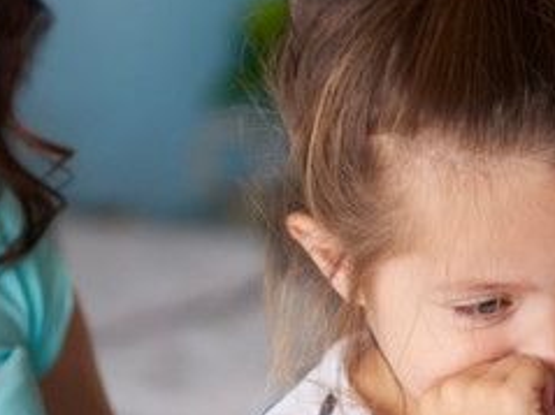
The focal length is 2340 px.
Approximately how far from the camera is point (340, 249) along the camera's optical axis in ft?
4.23

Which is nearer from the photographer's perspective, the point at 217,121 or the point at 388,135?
the point at 388,135

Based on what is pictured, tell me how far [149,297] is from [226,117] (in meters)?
1.39

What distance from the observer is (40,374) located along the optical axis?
5.54 ft

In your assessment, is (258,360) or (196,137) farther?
(196,137)

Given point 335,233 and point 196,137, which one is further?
point 196,137

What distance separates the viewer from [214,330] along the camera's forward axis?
3347mm

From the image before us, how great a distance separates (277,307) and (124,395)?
5.06ft

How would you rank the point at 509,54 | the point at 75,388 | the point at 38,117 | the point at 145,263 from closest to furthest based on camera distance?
the point at 509,54 < the point at 75,388 < the point at 145,263 < the point at 38,117

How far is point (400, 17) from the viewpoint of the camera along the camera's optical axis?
124 centimetres

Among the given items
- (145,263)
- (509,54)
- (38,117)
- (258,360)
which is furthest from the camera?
(38,117)

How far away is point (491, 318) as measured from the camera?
1.21 meters

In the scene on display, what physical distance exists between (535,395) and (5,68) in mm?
662

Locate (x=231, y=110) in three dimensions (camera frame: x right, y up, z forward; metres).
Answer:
(-0.10, 0.20, 4.82)

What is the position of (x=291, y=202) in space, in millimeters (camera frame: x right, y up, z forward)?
(8, 3, 1348)

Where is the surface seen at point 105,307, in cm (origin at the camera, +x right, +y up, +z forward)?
(-26, -15, 349)

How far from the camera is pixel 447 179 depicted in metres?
1.22

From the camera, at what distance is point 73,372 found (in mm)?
1701

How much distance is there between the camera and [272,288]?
1.41 meters

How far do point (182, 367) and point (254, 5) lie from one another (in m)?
1.80

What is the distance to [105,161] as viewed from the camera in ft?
16.3

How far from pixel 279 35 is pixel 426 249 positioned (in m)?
0.19

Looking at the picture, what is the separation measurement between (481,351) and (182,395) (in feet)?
5.68
